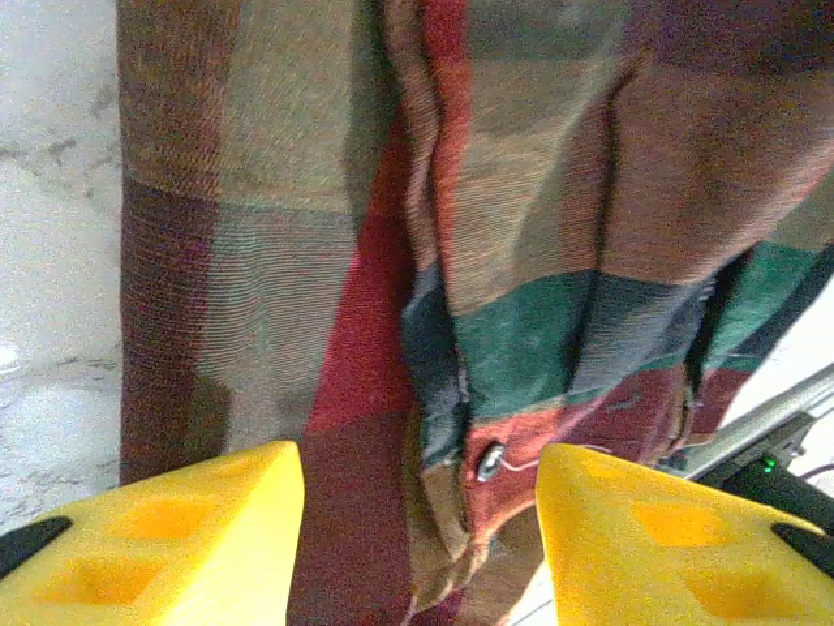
teleop check: sideways distance from claw to the plaid shirt @ <521, 261>? Answer in a sentence. Answer: My estimate is 0.022 m right.
To center the gripper's aim on the plaid shirt @ <521, 261>, which vertical direction in the camera picture? Tell me briefly. Answer: Looks like up.
